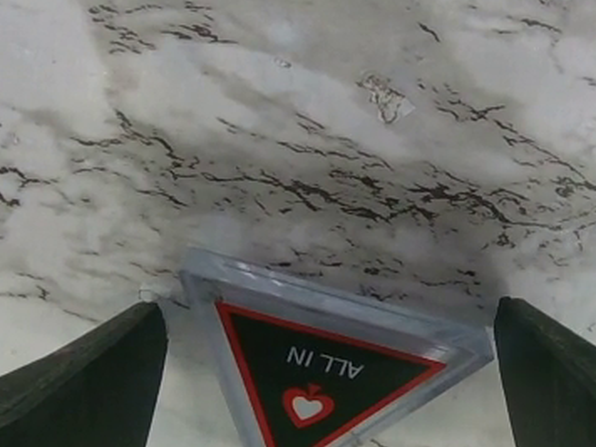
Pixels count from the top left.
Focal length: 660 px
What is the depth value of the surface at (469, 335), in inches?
It's 5.9in away.

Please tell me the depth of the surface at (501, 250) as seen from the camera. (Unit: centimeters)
14.2cm or so.

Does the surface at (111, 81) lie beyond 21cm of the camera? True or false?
false

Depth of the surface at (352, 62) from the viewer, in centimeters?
Roughly 12.6cm.

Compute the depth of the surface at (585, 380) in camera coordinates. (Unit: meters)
The camera is 0.091m from the surface at (585, 380).

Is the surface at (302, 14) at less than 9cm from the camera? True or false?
false

